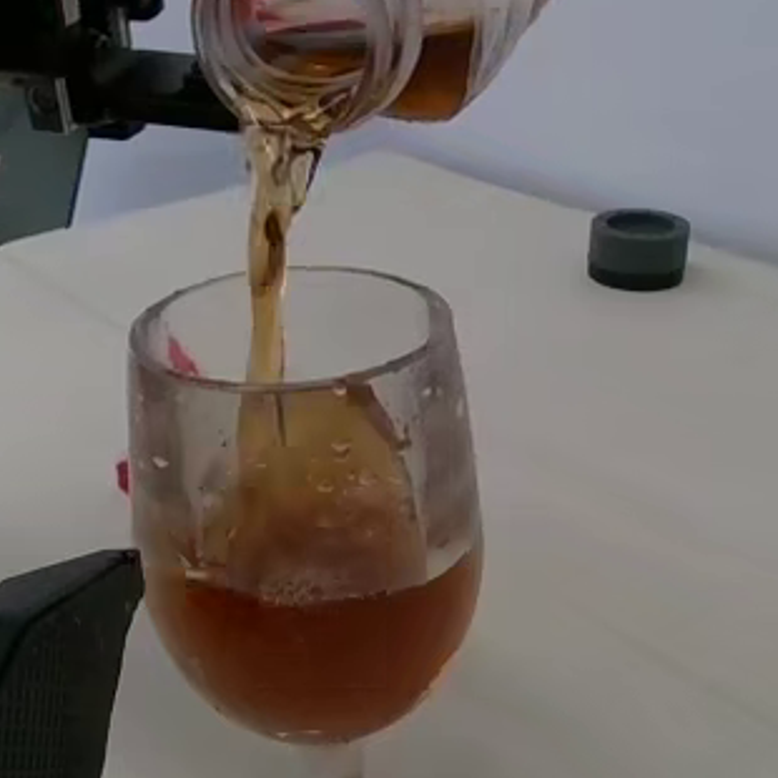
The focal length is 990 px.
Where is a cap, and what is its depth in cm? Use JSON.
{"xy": [641, 247], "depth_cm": 64.7}
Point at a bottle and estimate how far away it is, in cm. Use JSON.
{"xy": [350, 3], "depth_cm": 16.2}
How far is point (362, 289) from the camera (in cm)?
19.9
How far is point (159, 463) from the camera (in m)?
0.18
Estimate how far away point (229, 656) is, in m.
0.19
